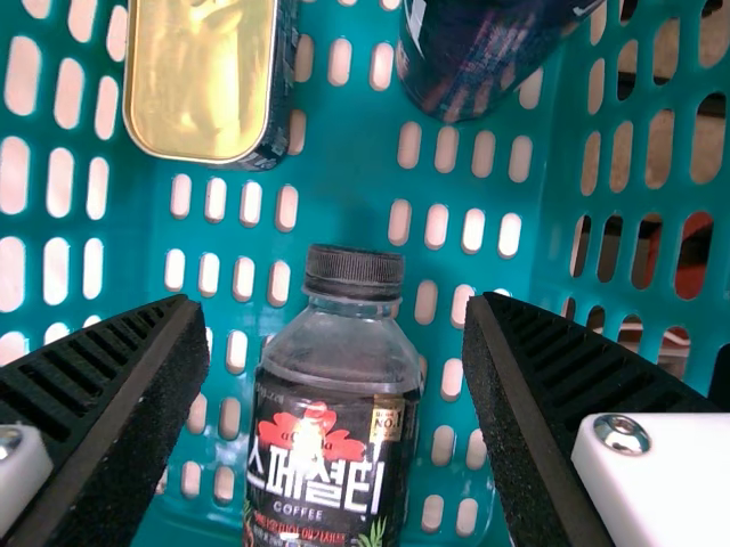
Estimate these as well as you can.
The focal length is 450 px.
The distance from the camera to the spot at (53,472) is 0.064 m.
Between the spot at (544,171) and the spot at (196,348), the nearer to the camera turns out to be the spot at (196,348).
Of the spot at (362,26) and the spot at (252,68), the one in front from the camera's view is the spot at (252,68).
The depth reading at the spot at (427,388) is 0.226 m.
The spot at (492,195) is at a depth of 0.216 m.
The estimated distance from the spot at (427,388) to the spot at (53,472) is 0.181 m.
